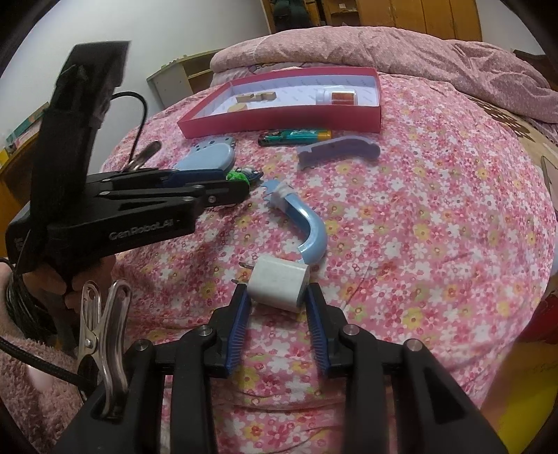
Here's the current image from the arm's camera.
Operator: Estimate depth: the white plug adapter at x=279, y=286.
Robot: Around 0.107 meters.
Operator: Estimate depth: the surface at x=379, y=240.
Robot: Around 0.131 meters.
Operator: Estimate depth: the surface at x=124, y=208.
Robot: Around 0.086 meters.
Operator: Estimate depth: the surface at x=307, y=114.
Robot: Around 0.201 meters.
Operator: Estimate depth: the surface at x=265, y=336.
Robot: Around 0.115 meters.
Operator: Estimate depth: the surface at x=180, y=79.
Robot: Around 1.105 meters.
